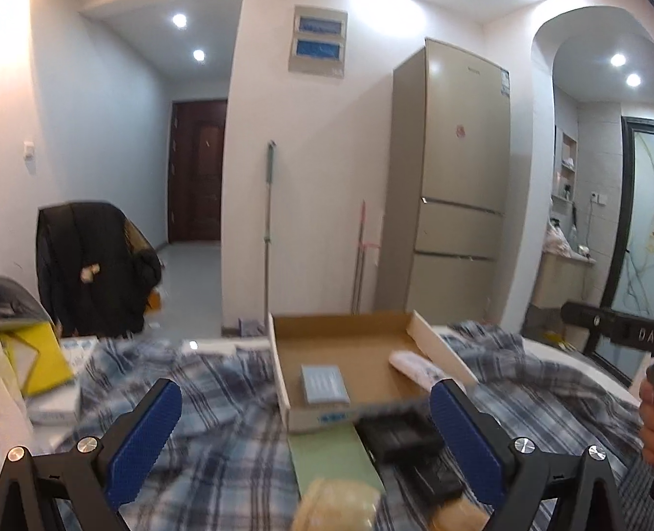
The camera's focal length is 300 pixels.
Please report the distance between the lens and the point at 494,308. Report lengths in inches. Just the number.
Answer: 67.8
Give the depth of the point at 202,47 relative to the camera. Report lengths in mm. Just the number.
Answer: 2346
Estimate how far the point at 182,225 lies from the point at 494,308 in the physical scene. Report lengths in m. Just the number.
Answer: 3.946
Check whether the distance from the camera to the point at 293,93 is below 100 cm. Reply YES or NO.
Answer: NO.
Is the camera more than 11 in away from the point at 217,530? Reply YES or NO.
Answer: NO.
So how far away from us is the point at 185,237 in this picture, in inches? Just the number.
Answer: 156.9
